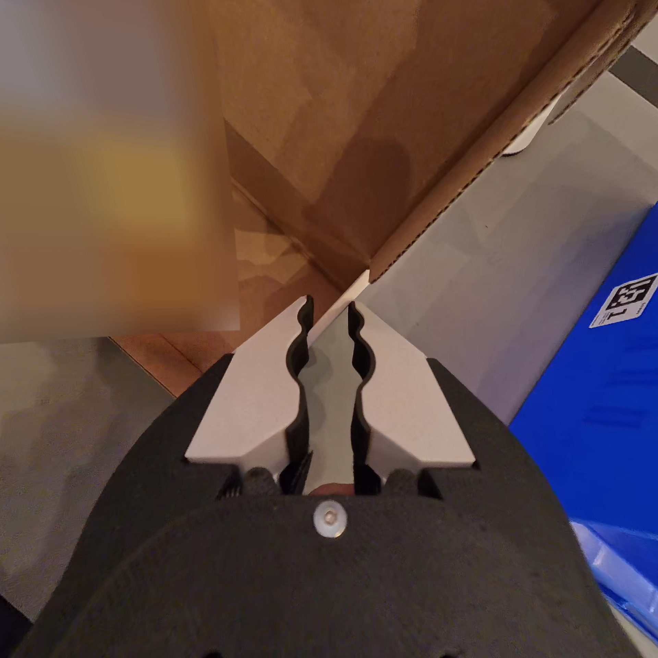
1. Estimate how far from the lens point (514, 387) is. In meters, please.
0.192
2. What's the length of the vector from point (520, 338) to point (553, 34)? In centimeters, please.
17.0
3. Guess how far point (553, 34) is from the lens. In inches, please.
3.0
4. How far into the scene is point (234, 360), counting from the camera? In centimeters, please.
9.2
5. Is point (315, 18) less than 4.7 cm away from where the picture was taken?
no
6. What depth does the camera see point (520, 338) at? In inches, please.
7.9
